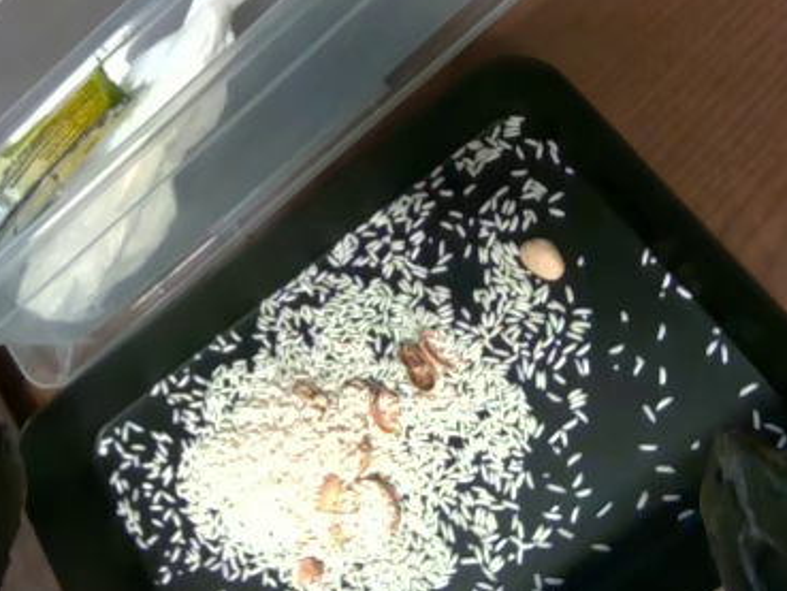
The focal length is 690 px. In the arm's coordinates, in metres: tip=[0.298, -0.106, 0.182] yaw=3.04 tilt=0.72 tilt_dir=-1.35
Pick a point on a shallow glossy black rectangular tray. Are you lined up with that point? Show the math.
Shallow glossy black rectangular tray: at (643, 581)
Where the gripper would land if it went straight down: (485, 436)
Error right in the image ≈ 0.053 m
Error up in the image ≈ -0.050 m
Image right, in the arm's axes = (cos(yaw), sin(yaw)) = (cos(3.04), sin(3.04)) = (-0.995, 0.101)
Image up, in the arm's axes = (-sin(yaw), cos(yaw)) = (-0.101, -0.995)
Move = error right × image right + error up × image up = 0.053 × (-0.995, 0.101) + (-0.050) × (-0.101, -0.995) = (-0.048, 0.055) m
Goal = tip + move = (0.298, -0.106) + (-0.048, 0.055) = (0.250, -0.051) m
Distance to move = √((-0.048)² + 0.055²) = 0.073 m
Lined up (within 0.02 m)? 0.073 ≥ 0.02, so no
